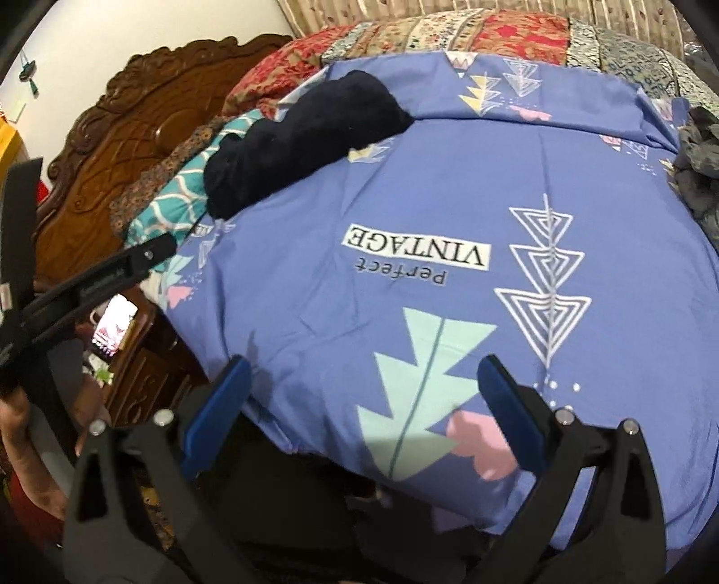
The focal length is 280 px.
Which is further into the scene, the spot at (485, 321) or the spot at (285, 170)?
spot at (285, 170)
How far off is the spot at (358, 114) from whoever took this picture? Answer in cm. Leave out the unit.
45.6
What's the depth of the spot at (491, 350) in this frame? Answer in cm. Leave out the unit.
21.3
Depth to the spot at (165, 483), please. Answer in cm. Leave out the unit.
4.0
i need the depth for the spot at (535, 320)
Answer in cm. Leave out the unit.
21.4
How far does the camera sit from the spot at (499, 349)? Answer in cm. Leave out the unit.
21.1
